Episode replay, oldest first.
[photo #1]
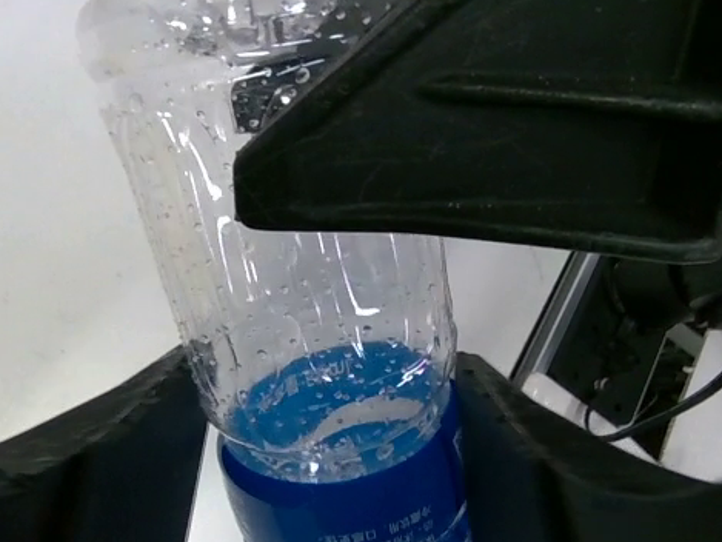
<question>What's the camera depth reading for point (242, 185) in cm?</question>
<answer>~10 centimetres</answer>
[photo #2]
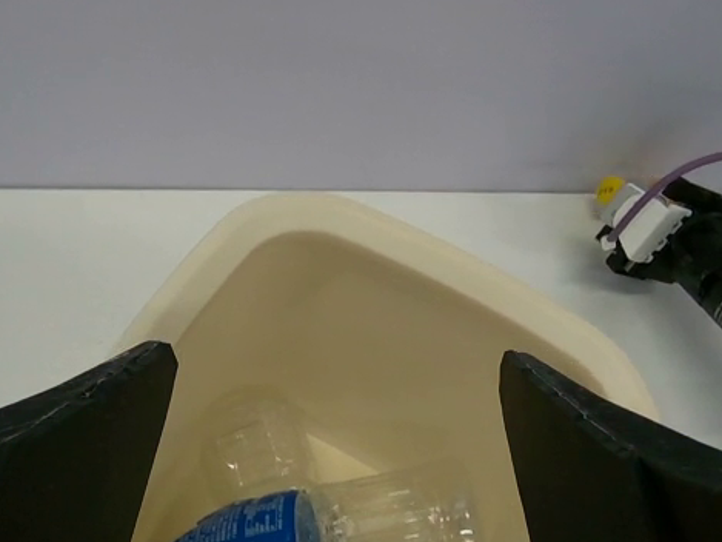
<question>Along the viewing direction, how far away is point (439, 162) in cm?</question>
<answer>~59 centimetres</answer>
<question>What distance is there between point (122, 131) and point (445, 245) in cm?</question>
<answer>~32 centimetres</answer>
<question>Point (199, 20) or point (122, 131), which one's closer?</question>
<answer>point (199, 20)</answer>
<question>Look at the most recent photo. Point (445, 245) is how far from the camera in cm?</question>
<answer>~26 centimetres</answer>
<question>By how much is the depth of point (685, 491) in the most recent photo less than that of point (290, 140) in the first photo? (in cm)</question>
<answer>3 centimetres</answer>
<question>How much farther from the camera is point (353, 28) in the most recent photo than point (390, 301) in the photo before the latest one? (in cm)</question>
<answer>32 centimetres</answer>
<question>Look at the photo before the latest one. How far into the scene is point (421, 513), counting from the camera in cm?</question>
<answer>~12 centimetres</answer>
